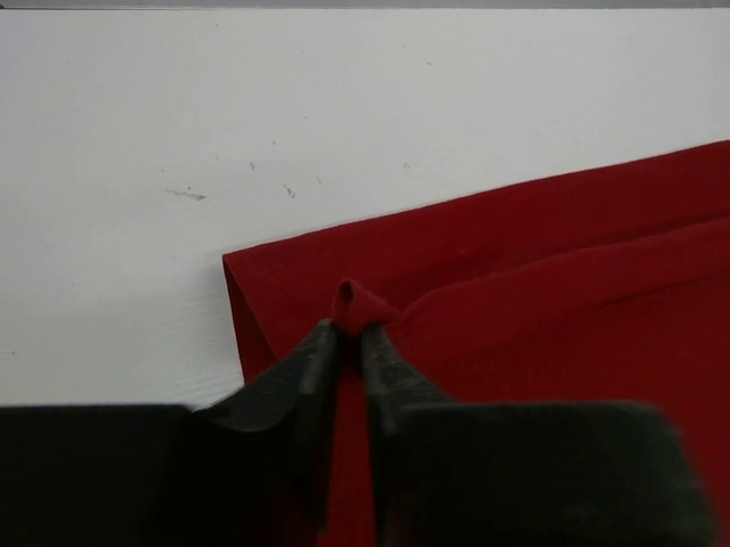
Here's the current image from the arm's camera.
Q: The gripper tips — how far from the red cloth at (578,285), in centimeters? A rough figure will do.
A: Approximately 17 centimeters.
